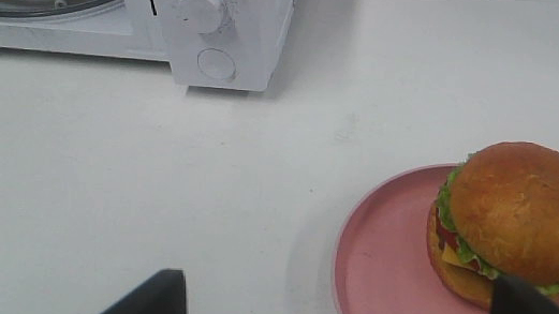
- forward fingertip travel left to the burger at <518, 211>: 197 mm
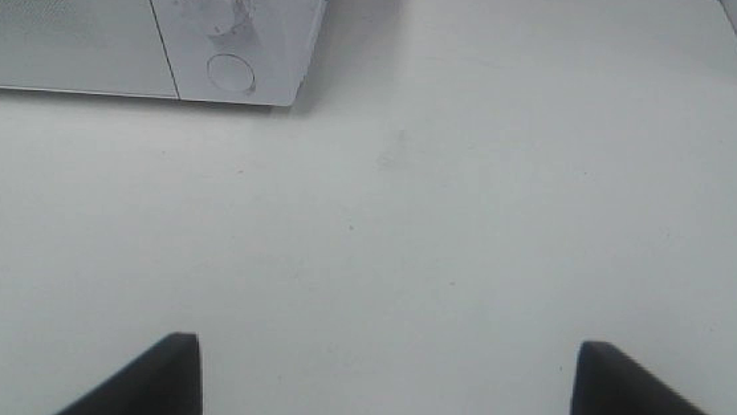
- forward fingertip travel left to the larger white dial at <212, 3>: 367 mm
